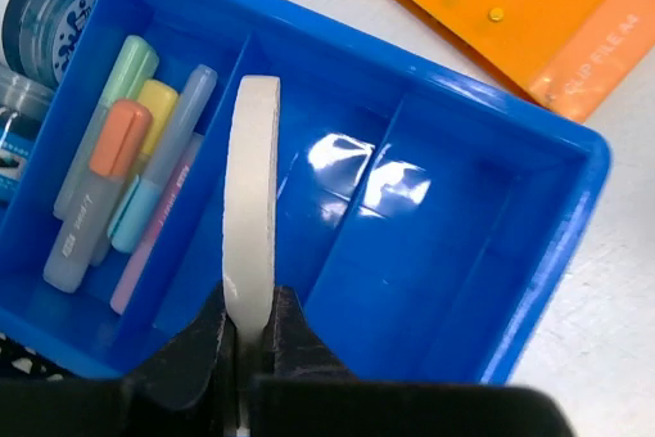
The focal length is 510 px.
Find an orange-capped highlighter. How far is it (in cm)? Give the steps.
Pixel: (129, 120)
Endpoints: (56, 288), (136, 103)
Span in pixels = √((136 - 56)² + (288 - 103)²) = 202 px
True span ≈ 11.7 cm
Distance = focal length · true span / span in pixels = 510 · 11.7 / 202 = 29.5 cm
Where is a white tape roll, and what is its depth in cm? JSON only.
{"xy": [249, 221], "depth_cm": 10.3}
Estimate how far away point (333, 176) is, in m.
0.301
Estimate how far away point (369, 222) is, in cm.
30.0
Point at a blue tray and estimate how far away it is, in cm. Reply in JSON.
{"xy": [437, 197], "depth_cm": 29.5}
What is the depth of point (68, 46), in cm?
26.7
